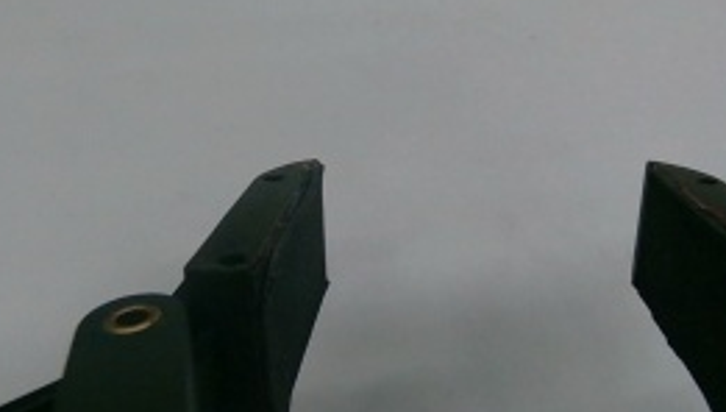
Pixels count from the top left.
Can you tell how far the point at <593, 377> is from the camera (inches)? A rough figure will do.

5

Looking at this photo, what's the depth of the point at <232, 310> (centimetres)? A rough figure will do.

7

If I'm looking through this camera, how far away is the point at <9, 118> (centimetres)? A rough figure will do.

17

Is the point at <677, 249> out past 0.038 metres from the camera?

yep

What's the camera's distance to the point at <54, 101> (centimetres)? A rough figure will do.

18

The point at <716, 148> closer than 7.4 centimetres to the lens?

nope

